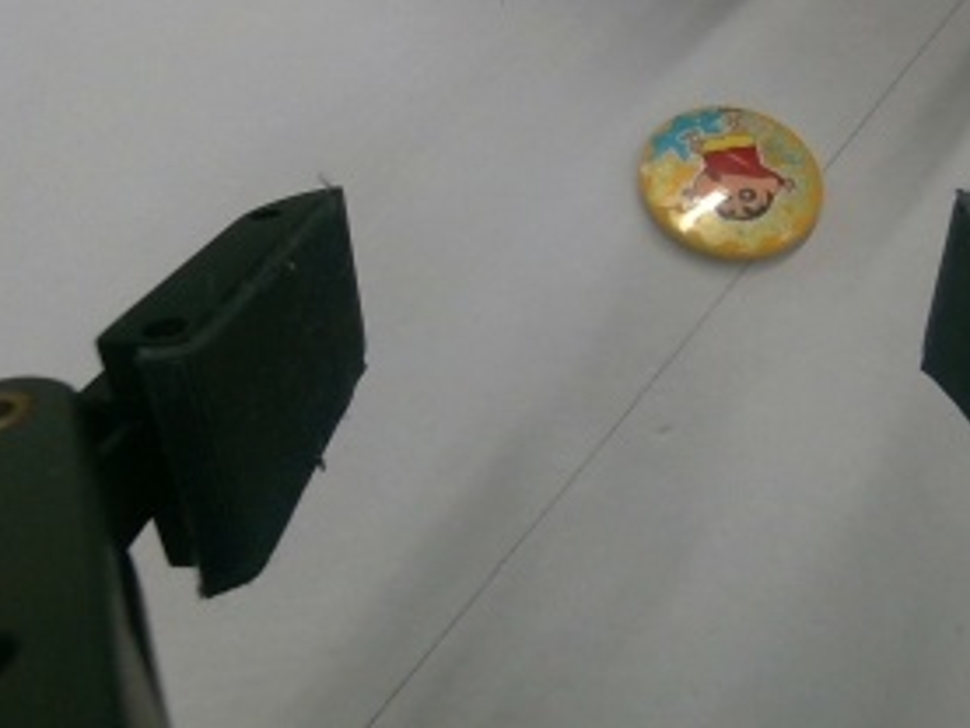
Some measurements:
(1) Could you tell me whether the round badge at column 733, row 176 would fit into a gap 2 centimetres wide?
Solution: no
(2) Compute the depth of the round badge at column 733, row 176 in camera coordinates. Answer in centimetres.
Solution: 18.1
